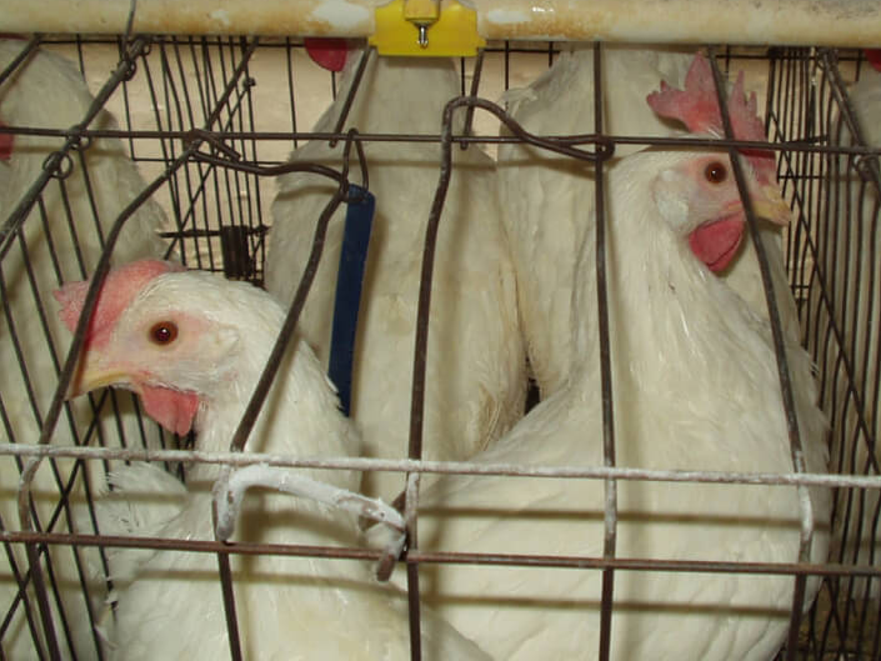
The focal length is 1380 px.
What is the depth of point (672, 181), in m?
0.548
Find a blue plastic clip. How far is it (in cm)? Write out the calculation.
Position in the image: (350, 290)
Endpoints: (343, 410), (360, 188)
Span in pixels = √((360 − 343)² + (410 − 188)²) = 223 px
True span ≈ 8.7 cm
Distance = focal length × true span ÷ span in pixels = 1380 × 8.7 ÷ 223 = 53.8 cm
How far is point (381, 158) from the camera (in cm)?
71.0
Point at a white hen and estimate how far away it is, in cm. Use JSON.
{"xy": [560, 96], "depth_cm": 72.2}
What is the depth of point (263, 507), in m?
0.479
